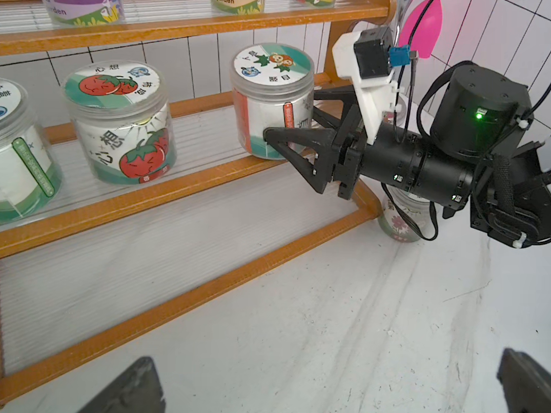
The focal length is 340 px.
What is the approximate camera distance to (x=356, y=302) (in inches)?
18.14

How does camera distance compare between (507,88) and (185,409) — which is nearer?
(507,88)

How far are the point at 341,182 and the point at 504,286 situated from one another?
358 millimetres

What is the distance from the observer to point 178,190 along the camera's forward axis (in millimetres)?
366

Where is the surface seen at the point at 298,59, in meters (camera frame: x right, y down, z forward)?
(0.025, -0.138, 0.333)

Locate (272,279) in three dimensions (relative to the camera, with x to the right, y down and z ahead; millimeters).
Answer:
(1, 88, 476)

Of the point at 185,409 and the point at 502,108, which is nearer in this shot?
the point at 502,108

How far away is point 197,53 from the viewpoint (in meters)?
0.65

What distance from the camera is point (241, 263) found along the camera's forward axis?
48.7 centimetres

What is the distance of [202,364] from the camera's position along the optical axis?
40.9cm

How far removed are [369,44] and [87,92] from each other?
0.799 feet

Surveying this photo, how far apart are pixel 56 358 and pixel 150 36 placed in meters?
0.32

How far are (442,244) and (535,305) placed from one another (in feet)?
0.49

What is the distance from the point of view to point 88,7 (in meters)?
0.28

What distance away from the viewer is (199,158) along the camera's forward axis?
1.322 ft

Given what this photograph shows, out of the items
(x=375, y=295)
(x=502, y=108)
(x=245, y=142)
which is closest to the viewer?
(x=502, y=108)

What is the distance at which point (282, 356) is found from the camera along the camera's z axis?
1.364 ft

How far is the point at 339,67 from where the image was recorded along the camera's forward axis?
25.7cm

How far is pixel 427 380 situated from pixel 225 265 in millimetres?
282

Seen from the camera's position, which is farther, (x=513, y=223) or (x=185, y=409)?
(x=185, y=409)

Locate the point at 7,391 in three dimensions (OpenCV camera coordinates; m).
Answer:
(-0.244, 0.158, 0.377)

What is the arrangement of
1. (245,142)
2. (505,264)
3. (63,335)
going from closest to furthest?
(245,142) < (63,335) < (505,264)

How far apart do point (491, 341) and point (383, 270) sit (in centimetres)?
15.9
